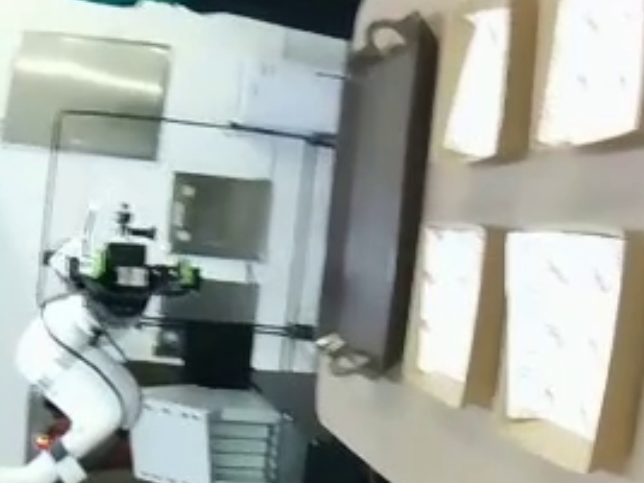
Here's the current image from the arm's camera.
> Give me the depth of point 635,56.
about 0.50 m
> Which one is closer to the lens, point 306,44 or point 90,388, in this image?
point 90,388
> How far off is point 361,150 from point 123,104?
about 3.51 m
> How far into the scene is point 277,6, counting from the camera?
about 2.89 m
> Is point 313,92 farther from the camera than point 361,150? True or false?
true
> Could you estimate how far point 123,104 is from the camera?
about 4.37 m
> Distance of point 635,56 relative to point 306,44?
about 4.16 m
